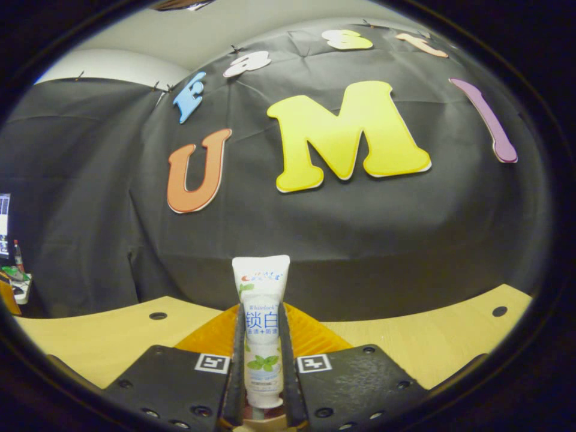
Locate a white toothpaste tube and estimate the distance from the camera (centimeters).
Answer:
(260, 324), 11.1 centimeters

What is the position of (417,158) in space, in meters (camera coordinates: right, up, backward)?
(0.260, 0.129, -0.301)

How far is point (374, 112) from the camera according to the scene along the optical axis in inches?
13.69

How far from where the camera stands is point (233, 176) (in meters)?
0.463

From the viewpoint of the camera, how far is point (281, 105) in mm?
452

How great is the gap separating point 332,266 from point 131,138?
1116mm

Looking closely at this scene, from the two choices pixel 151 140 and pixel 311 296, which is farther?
pixel 151 140

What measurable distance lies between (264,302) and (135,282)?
0.855 meters

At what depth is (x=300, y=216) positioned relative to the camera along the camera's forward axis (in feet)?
1.237

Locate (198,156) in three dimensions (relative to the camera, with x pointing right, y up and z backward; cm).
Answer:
(-27.8, 21.8, -53.9)

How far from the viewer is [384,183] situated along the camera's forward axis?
1.069 ft

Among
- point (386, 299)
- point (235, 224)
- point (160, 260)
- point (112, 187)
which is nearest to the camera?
point (386, 299)

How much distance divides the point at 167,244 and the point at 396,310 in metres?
0.643

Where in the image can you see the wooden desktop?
[108, 342]

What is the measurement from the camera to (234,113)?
0.520 metres

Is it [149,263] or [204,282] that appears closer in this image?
[204,282]

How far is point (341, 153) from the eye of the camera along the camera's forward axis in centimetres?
37.0

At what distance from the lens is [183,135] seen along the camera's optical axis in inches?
23.90

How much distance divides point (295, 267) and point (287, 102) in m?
0.478
